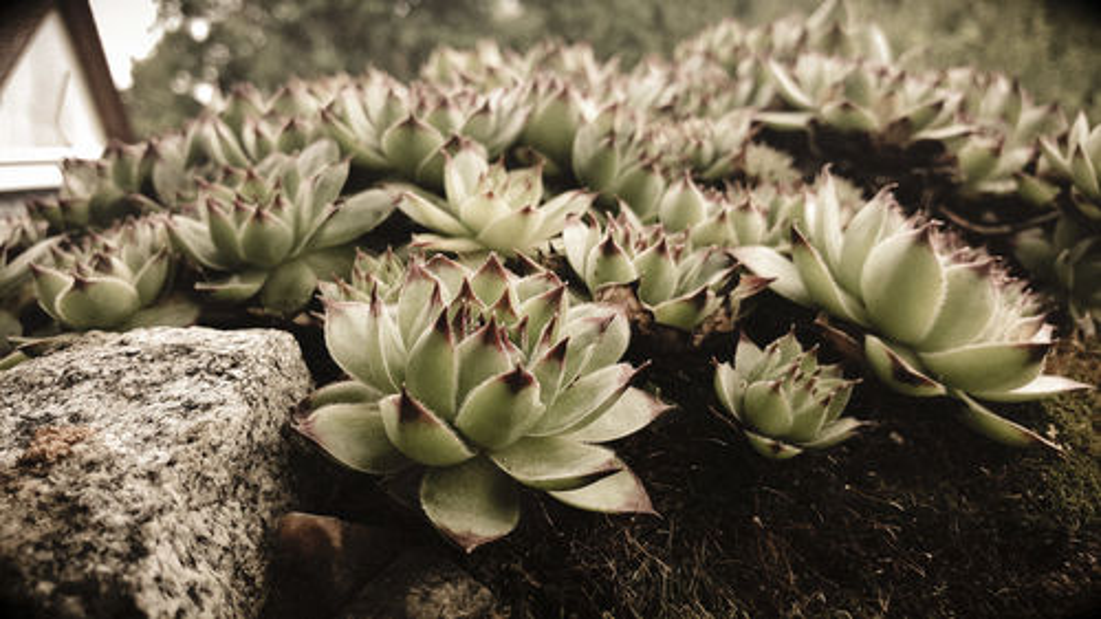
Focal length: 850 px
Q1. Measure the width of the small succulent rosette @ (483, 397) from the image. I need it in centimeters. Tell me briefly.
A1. My estimate is 7.8 centimeters.

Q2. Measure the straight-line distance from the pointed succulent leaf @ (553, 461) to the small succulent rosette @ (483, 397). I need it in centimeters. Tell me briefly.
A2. Estimated: 2.6 centimeters.

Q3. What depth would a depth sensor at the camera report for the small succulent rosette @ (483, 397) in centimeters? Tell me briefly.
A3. Maybe 19.3 centimeters.

